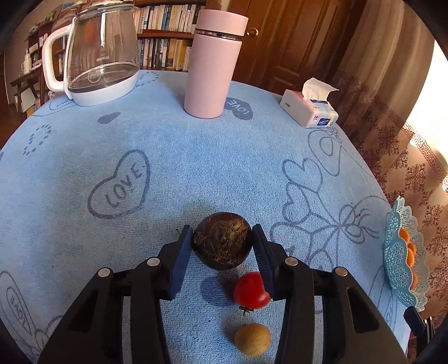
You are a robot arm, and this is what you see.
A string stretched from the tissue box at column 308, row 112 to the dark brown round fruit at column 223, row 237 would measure 30.4 centimeters.
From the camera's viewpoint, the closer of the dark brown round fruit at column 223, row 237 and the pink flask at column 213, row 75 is the dark brown round fruit.
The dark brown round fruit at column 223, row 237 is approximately 3.8 centimeters in width.
